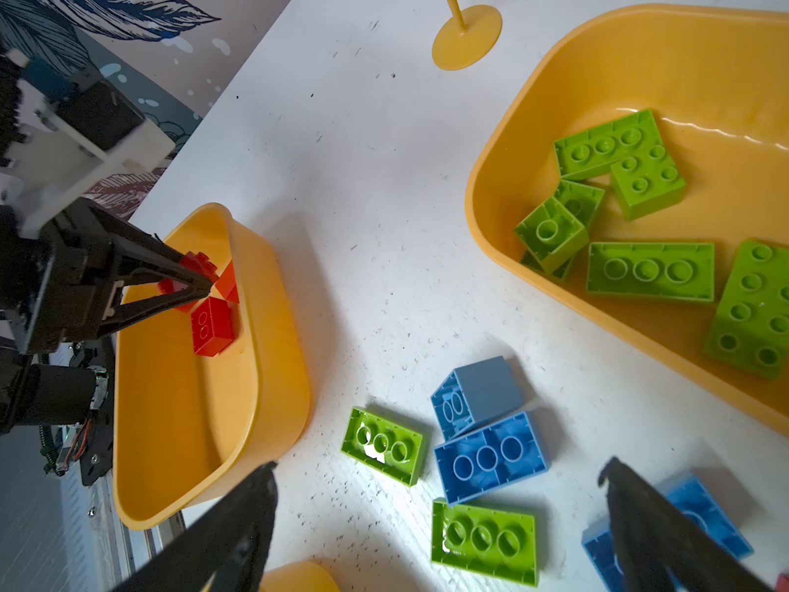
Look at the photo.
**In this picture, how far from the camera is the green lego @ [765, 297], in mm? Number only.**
171

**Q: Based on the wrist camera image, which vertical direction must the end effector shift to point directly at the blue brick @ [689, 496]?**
down

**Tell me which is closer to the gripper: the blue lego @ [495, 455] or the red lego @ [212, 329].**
blue lego

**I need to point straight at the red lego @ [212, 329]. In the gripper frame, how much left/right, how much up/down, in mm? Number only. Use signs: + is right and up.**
(-226, -93)

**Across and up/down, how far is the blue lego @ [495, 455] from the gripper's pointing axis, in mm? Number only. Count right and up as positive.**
(34, -89)

